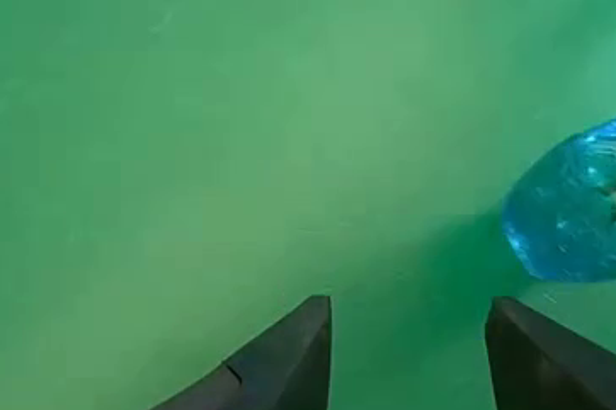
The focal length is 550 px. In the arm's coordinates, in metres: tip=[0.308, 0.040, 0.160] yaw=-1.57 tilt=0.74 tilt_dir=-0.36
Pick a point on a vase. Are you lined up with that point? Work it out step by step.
Vase: pixel (594, 230)
Spot straight below the gripper: (258, 376)
Gap right in the picture ~ 0.136 m
Gap up in the picture ~ 0.062 m
Picture right, in the arm's axes = (cos(yaw), sin(yaw)) = (cos(-1.57), sin(-1.57)) = (0.001, -1.000)
Picture up, in the arm's axes = (-sin(yaw), cos(yaw)) = (1.000, 0.001)
Move = gap right * picture right + gap up * picture up = 0.136 * (0.001, -1.000) + 0.062 * (1.000, 0.001) = (0.062, -0.136) m
Goal = tip + move = (0.308, 0.040) + (0.062, -0.136) = (0.370, -0.096) m
Distance to move = sqrt(0.062**2 + (-0.136)**2) = 0.149 m
Lined up (within 0.02 m)? 0.149 >= 0.02, so no
